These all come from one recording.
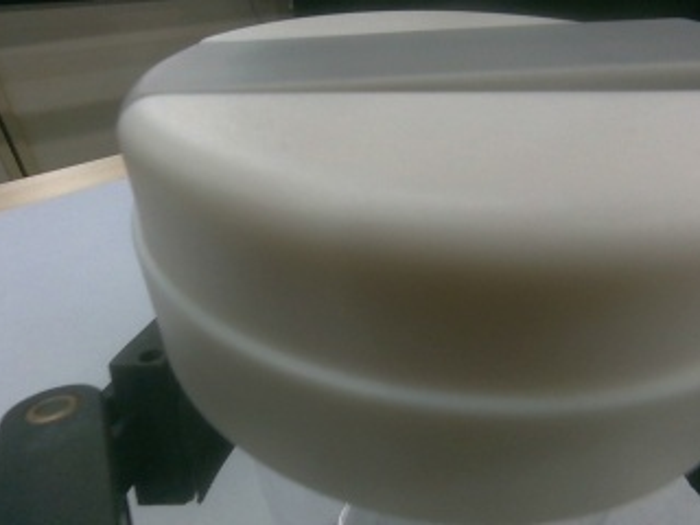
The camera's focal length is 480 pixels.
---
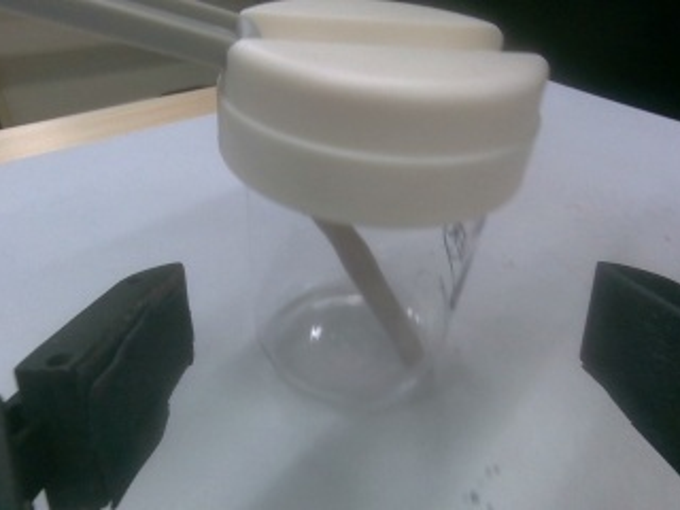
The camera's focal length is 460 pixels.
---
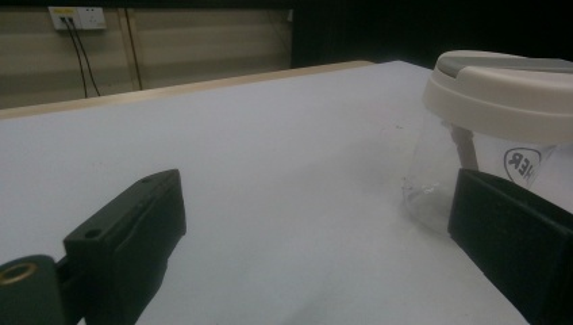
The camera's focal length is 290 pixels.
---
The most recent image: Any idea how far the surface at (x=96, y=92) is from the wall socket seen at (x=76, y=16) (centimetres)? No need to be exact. 30
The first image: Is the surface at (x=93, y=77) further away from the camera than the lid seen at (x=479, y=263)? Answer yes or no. Yes
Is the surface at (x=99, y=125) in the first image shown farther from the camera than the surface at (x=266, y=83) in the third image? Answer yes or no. Yes
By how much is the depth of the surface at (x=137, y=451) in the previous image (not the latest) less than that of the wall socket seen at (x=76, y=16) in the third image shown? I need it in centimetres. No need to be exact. 105
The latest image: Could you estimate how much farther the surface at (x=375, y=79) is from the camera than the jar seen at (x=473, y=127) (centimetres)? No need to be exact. 39
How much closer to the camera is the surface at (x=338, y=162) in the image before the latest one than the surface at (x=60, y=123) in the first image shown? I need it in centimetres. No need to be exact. 124
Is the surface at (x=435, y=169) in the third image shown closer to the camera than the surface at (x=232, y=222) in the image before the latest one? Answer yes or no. Yes
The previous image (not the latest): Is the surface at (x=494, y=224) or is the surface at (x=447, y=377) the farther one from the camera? surface at (x=494, y=224)
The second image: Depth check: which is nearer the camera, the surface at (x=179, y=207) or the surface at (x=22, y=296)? surface at (x=22, y=296)
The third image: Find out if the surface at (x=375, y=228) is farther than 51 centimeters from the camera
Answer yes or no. No
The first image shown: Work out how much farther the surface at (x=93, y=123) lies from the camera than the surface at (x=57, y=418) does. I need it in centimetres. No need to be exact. 132
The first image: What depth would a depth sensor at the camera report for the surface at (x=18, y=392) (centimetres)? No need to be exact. 20
